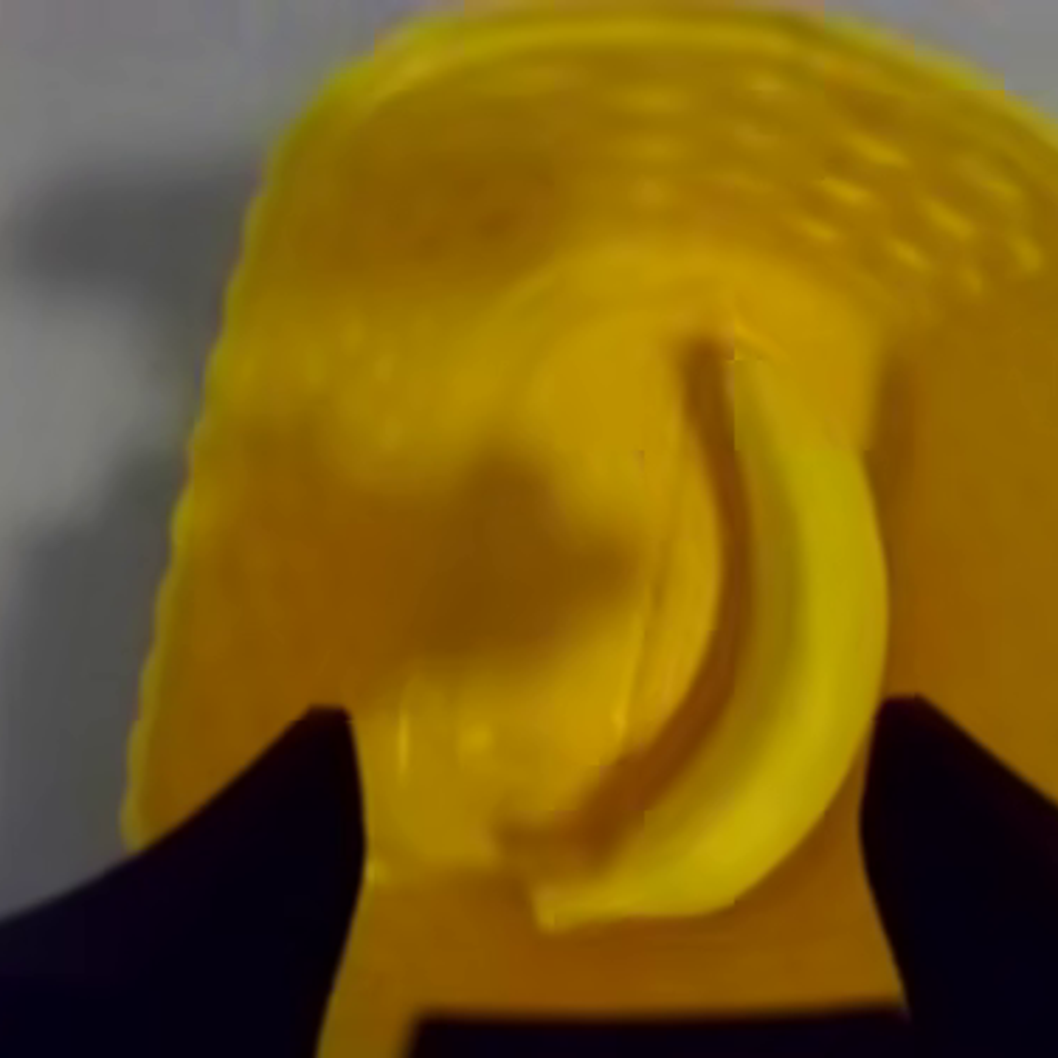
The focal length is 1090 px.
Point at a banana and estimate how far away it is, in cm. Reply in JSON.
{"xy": [747, 797], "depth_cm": 28.9}
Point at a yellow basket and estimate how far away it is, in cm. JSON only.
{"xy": [589, 184], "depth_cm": 27.3}
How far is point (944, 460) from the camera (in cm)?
27.4
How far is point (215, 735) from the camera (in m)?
0.216
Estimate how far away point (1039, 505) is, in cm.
22.9
